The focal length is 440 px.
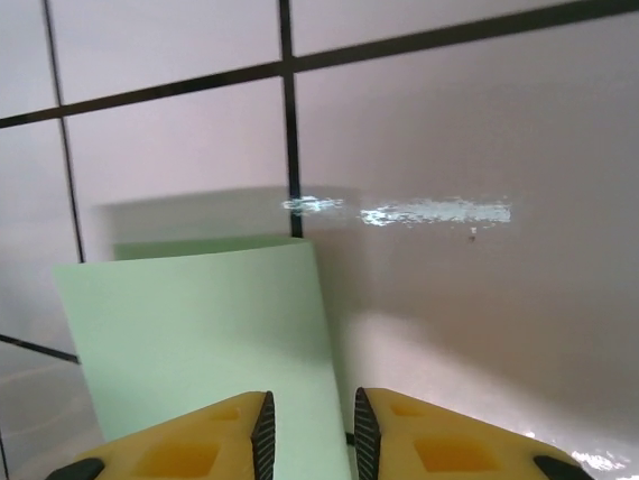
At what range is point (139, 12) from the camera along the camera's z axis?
13.4 cm

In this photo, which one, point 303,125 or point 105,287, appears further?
point 105,287

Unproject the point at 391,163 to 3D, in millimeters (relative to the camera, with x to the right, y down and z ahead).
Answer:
(17, -18, 103)

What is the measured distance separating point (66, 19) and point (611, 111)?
0.165 meters

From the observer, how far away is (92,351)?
0.171 m

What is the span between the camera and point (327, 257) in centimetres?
11.6

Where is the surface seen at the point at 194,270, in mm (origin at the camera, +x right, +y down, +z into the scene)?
(-36, 9, 127)

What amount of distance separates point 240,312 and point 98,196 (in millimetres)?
79

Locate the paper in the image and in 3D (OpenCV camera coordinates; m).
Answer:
[205, 334], at (-0.033, 0.028, 0.127)

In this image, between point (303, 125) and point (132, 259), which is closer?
point (303, 125)

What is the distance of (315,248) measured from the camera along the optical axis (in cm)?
11.7

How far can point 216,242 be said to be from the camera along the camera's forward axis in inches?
5.25

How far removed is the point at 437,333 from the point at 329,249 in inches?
1.33

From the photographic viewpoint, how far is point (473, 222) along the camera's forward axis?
9.7 cm

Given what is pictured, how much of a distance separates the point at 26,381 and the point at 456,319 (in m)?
0.211

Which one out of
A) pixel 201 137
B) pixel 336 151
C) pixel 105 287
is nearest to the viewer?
pixel 336 151

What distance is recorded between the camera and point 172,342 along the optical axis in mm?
137

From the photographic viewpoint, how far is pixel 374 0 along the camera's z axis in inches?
3.91
